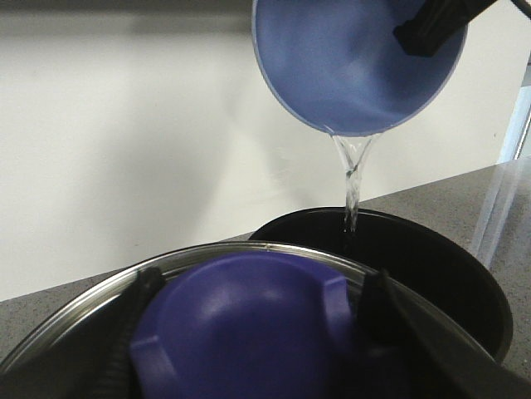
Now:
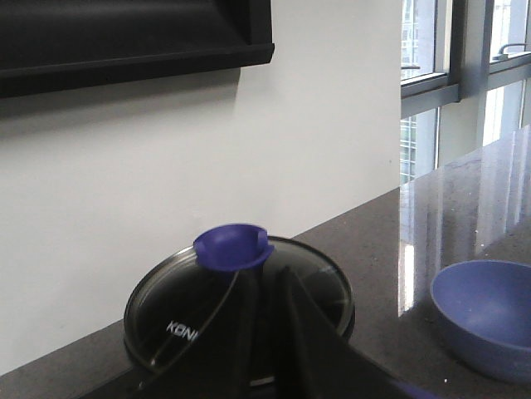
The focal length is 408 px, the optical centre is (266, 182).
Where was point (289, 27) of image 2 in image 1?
out of view
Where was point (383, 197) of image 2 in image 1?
[479, 173]
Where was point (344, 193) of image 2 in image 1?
[438, 162]
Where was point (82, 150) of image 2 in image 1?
[188, 65]
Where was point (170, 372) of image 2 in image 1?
on the gripper
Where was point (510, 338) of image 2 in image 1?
out of view
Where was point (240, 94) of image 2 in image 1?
hidden
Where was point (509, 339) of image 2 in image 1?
out of view
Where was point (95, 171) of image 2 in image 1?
[197, 92]
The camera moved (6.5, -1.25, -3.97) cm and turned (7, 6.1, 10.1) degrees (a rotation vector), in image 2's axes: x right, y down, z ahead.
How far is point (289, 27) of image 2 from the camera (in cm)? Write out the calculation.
Same point in image 1: out of view, so can't triangulate
Estimated depth ≈ 59.4 cm
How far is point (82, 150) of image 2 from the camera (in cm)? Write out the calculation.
Same point in image 1: (188, 65)
Lens distortion: small
Corrected for the turn = (188, 65) rotated by (-7, -6.1, -10.1) degrees = (129, 134)
Parallax in x = 129 − 82 = 47 px
Pixels from centre = 129 − 266 = -137 px
Depth = (focal length × move right − pixels from centre × move ahead) / parallax = (408 × 6.5 − (-137) × (-3.97)) / 47 = (2652 − 543.89) / 47 = 2108.11 / 47 = 44.9 cm
